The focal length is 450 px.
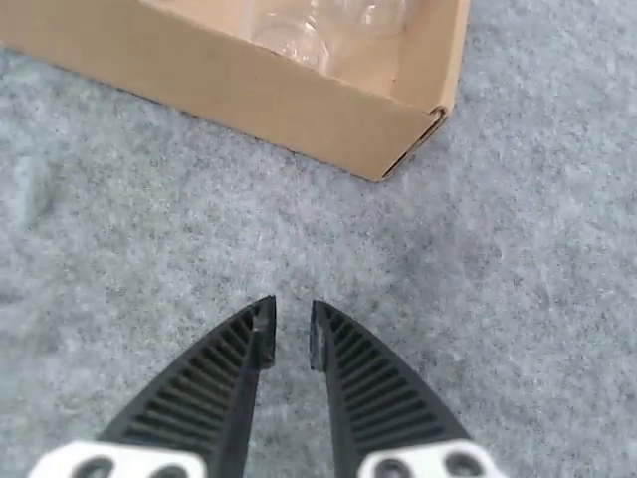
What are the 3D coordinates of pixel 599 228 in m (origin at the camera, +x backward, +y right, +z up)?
(-0.214, 0.130, 0.005)

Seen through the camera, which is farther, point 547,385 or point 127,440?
point 547,385

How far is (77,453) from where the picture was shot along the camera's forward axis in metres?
0.07

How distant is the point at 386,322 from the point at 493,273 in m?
0.05

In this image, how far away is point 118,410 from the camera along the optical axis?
14.4cm

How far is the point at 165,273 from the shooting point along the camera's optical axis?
0.523 ft

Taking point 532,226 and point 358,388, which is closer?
point 358,388

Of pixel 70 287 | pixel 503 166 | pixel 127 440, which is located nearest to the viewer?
pixel 127 440

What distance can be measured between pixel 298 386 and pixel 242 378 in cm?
6.2

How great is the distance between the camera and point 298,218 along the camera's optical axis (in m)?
0.18

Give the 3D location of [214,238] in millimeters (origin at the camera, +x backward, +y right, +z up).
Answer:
(-167, -42, 1)

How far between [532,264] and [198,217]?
143 mm

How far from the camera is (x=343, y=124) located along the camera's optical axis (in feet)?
0.52

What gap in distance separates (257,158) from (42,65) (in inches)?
3.42

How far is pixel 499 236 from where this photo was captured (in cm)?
19.8

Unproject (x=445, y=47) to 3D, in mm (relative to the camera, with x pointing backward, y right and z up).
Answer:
(-154, 41, 66)

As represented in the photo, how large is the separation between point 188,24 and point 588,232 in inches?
7.53

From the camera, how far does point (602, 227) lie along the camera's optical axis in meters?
0.21

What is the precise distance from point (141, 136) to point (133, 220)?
1.32 inches

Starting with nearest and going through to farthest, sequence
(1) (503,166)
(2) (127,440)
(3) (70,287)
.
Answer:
(2) (127,440), (3) (70,287), (1) (503,166)

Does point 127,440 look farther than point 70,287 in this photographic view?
No

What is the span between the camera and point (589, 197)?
8.57 inches

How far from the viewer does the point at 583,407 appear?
7.27 inches
